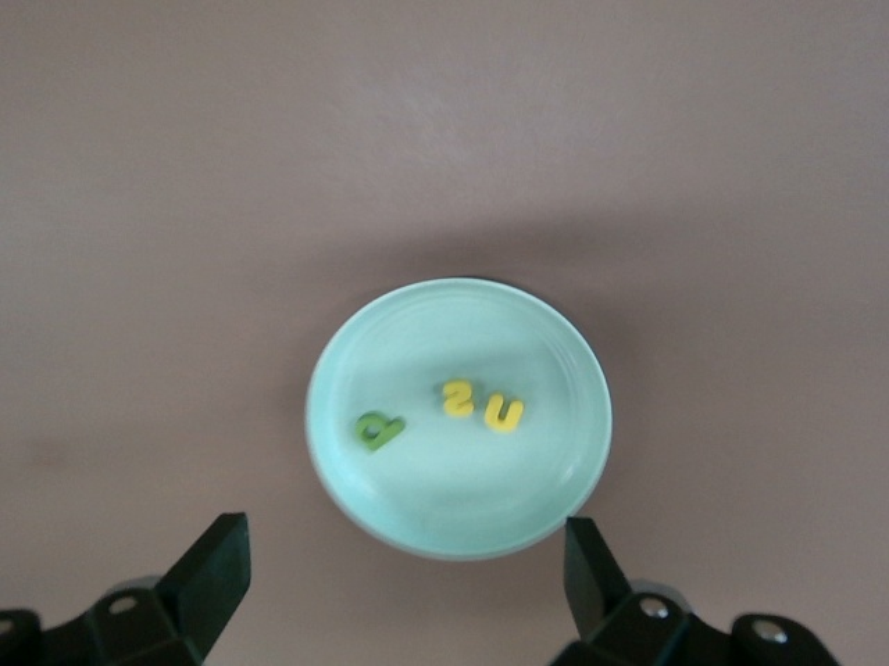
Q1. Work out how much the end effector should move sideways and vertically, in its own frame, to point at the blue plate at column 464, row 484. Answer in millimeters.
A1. You'd move 25 millimeters to the right and 72 millimeters down.

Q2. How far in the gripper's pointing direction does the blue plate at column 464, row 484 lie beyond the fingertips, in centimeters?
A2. Approximately 21.3 centimeters.

